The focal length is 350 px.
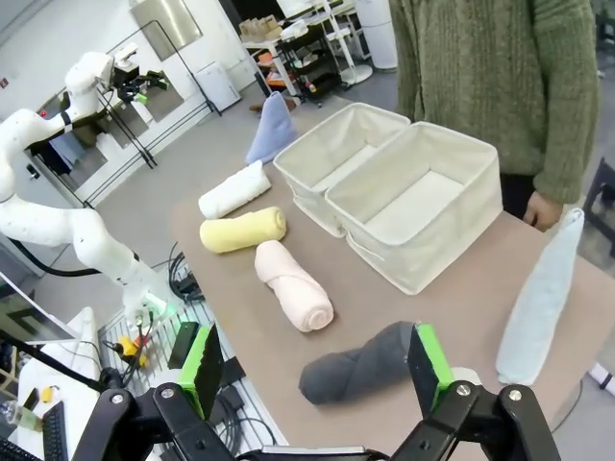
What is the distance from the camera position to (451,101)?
67.6cm

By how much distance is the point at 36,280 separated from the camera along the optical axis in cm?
356.1

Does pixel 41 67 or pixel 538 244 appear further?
pixel 41 67

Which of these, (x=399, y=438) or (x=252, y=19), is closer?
(x=399, y=438)

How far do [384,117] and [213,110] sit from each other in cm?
390.1

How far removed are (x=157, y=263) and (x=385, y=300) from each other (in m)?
2.373

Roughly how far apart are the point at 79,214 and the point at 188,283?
0.413 meters

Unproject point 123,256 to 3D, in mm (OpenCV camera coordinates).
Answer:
(-540, 53, 920)

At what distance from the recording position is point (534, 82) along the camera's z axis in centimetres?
49.2

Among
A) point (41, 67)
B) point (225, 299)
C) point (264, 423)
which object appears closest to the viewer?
point (264, 423)

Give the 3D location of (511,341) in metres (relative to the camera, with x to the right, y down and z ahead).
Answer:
(0.292, 0.148, 0.428)

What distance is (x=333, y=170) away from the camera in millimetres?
923

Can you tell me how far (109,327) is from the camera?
1.129m

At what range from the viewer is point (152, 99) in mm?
3802

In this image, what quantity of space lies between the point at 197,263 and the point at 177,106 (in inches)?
150.36

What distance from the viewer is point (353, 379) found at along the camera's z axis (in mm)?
483

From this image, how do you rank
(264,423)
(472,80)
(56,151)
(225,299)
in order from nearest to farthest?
(472,80) → (264,423) → (225,299) → (56,151)

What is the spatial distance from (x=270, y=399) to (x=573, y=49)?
796 mm

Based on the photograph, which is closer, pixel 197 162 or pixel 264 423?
pixel 264 423

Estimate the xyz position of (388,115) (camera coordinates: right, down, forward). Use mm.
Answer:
(189, -290, 776)

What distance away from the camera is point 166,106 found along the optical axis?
3944 mm

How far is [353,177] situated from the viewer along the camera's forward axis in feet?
2.245

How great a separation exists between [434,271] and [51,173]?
176.92 inches
